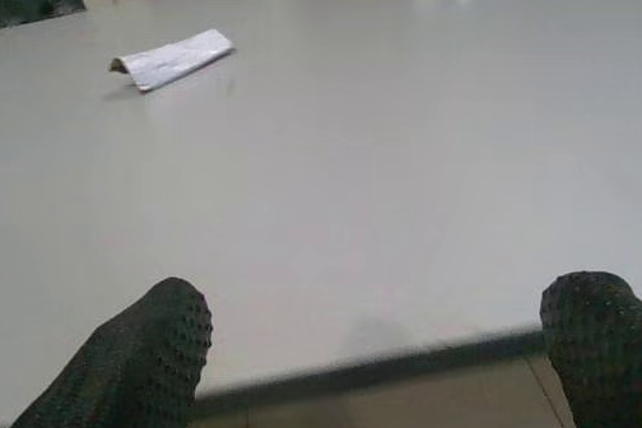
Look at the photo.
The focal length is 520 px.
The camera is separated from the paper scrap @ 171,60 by 43.2 centimeters.
